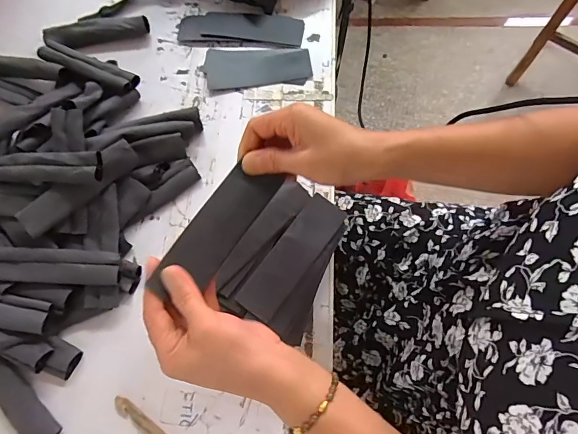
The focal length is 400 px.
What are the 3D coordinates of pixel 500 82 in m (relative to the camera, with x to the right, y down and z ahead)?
(0.761, -0.483, 1.435)

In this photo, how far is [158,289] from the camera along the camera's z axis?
12.85 inches

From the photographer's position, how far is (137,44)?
1.951 feet

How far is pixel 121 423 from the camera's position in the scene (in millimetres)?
441

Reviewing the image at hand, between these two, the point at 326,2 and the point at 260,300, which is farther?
the point at 326,2

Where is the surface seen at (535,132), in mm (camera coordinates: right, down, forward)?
(215, -74, 350)

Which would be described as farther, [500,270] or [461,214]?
[461,214]

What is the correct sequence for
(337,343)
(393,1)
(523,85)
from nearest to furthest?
(337,343), (523,85), (393,1)

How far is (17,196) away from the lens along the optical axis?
1.580ft

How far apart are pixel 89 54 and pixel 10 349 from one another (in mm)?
412

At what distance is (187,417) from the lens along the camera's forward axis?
44.4 centimetres

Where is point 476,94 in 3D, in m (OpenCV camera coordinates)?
(0.682, -0.445, 1.451)

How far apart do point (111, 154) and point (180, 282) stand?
0.23 metres

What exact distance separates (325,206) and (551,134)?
8.74 inches

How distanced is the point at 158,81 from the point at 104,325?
1.126 ft

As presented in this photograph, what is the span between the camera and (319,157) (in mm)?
335

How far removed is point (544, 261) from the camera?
0.26 meters

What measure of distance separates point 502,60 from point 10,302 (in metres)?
1.61

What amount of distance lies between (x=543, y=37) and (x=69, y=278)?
4.731 feet

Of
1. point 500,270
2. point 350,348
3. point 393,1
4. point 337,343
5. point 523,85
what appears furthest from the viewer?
point 393,1

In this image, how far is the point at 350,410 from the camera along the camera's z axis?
1.036 feet

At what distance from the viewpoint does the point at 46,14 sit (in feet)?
2.17
